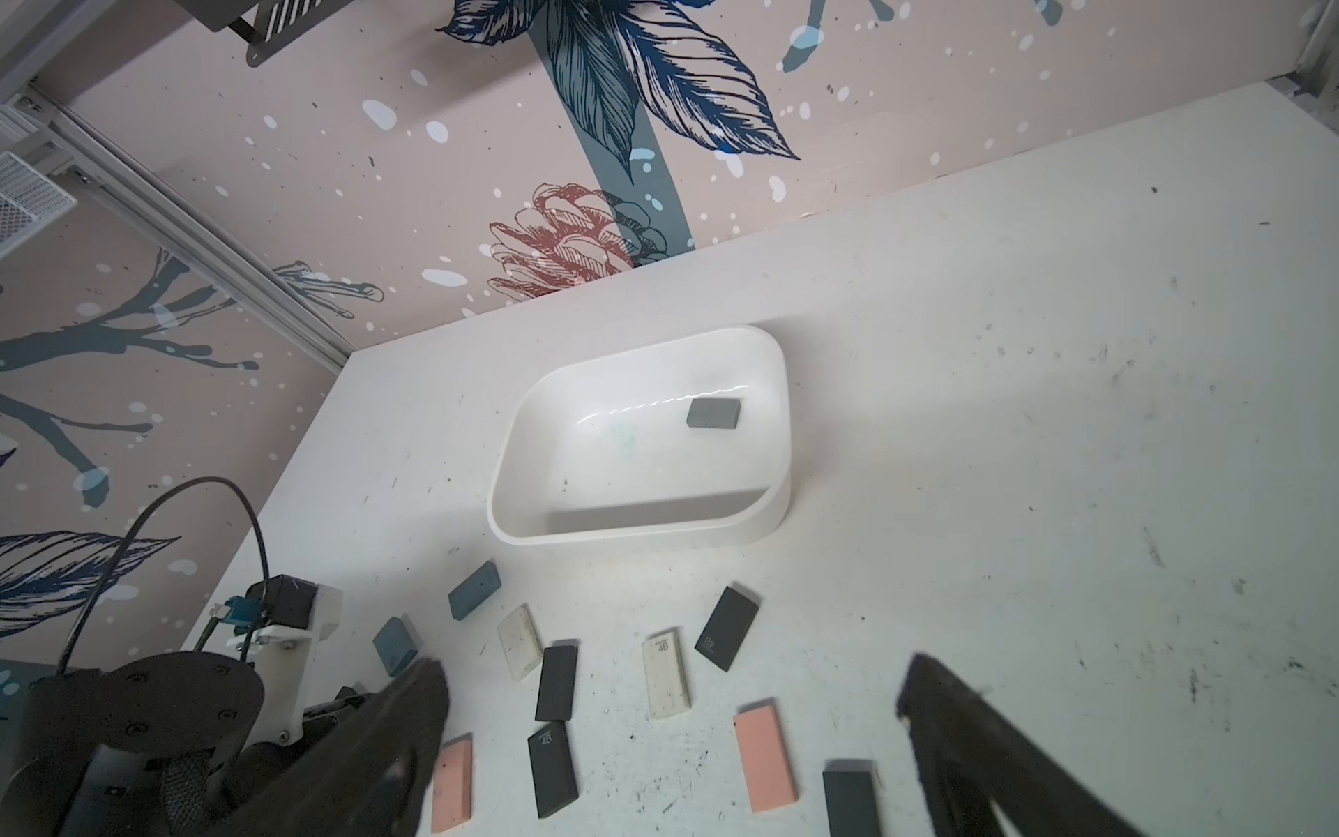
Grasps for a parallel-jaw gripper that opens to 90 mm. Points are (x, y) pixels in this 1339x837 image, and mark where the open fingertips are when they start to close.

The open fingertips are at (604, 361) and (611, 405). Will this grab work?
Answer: Yes

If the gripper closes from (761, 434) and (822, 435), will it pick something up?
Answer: Yes

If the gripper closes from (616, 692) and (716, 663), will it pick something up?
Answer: No

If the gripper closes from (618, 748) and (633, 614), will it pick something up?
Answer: No

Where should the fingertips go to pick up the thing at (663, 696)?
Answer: [[645, 621], [692, 736]]

